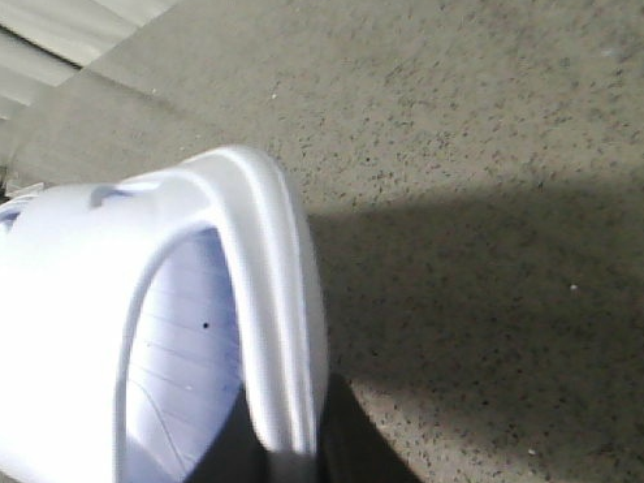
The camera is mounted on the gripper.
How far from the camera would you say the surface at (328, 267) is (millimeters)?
Roughly 351 millimeters.

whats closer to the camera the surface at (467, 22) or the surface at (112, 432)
The surface at (112, 432).

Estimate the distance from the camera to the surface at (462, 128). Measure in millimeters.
Roughly 312 millimeters.

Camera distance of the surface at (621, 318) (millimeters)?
Roughly 225 millimeters.

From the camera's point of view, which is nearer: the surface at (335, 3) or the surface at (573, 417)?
The surface at (573, 417).

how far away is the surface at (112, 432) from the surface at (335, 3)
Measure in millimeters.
Roughly 385 millimeters.

